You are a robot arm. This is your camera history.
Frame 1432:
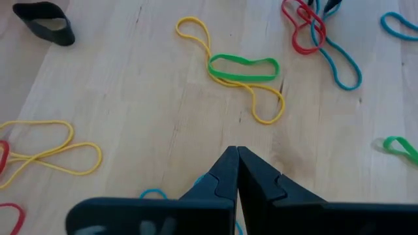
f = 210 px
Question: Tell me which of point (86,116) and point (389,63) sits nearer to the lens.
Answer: point (86,116)

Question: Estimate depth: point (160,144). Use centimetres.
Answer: 19.3

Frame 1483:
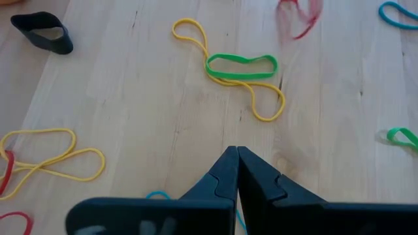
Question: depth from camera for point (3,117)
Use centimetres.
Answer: 19.2

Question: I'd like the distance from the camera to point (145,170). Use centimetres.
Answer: 18.8

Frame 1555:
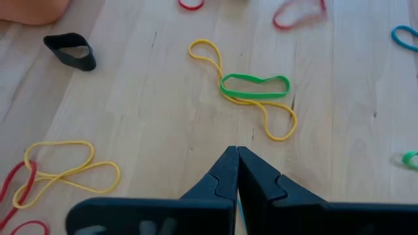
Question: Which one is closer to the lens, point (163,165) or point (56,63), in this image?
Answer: point (163,165)

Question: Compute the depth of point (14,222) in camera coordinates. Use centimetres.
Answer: 18.0

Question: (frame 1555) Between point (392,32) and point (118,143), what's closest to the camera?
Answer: point (118,143)

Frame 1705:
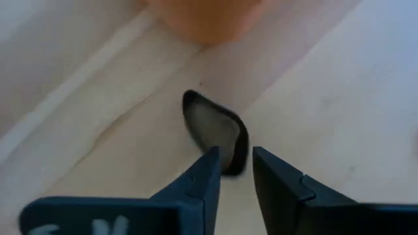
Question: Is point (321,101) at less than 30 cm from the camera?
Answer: yes

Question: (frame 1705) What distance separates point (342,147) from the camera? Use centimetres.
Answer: 13.2

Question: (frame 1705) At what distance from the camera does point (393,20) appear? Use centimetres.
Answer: 13.6

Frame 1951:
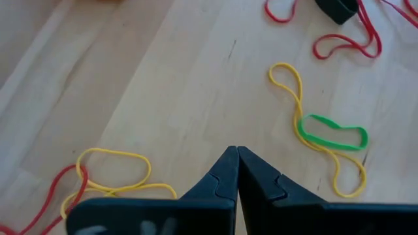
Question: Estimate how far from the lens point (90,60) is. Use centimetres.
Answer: 19.1

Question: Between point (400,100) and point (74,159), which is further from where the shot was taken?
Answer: point (400,100)

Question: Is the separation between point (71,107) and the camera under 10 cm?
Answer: no

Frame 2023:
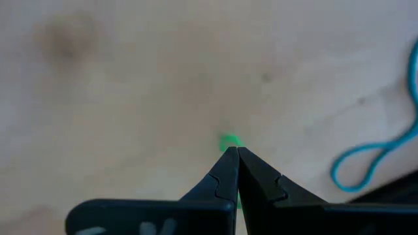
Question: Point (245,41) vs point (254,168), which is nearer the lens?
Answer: point (254,168)

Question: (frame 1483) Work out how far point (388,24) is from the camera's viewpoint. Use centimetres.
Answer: 24.7

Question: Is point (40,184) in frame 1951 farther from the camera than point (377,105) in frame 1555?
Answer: no

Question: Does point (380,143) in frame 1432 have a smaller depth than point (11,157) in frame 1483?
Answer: no

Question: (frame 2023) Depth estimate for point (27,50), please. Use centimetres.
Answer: 12.0

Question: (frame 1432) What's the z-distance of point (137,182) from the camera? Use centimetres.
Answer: 18.3

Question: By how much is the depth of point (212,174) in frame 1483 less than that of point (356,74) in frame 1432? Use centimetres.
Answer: 15.8

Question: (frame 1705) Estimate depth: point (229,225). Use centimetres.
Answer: 13.0

